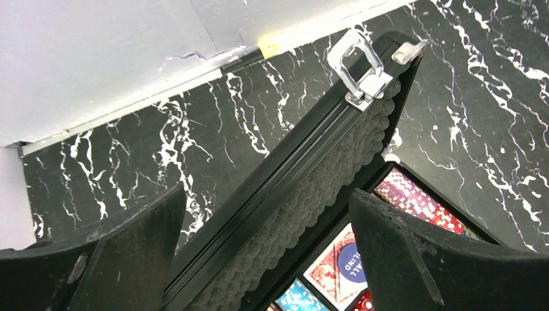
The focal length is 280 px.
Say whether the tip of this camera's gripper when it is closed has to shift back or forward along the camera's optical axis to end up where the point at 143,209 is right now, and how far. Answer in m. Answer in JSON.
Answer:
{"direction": "back", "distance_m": 0.044}

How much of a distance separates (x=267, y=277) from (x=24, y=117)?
427mm

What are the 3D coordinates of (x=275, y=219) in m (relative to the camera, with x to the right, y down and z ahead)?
(0.005, 0.048, 0.220)

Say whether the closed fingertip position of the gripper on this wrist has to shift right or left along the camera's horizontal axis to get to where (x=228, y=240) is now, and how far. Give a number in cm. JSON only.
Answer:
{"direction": "left", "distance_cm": 2.2}

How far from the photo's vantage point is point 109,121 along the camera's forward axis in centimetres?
45.5

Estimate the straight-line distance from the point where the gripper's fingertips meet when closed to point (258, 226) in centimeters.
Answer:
2.9

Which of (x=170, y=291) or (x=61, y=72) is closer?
(x=170, y=291)

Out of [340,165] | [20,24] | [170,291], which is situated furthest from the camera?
[20,24]

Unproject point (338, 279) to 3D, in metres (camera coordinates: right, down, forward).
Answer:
(0.086, 0.150, 0.345)

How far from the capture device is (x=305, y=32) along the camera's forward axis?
1.445 feet

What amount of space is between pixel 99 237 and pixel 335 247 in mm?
319

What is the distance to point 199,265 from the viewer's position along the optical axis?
16.4 centimetres

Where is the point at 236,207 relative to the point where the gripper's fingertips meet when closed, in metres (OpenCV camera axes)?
(-0.017, 0.012, 0.020)

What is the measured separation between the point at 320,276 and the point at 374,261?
0.869 feet

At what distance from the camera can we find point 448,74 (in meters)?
0.403

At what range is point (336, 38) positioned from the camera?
0.433 metres

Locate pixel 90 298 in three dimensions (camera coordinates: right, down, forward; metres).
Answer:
(-0.046, 0.036, 0.071)

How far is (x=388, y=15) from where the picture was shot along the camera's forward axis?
430 millimetres

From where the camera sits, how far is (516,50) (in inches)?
15.64

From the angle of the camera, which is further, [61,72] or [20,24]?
[61,72]

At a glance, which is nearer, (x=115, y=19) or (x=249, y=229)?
(x=249, y=229)

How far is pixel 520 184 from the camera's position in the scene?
1.202 feet

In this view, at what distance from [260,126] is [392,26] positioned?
25.4cm

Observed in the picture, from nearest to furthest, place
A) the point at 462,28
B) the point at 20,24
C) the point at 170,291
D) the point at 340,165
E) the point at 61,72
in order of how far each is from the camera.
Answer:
the point at 170,291, the point at 340,165, the point at 20,24, the point at 61,72, the point at 462,28

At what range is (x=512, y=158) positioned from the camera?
0.373m

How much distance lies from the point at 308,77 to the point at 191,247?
33.1cm

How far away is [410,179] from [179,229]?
0.302 metres
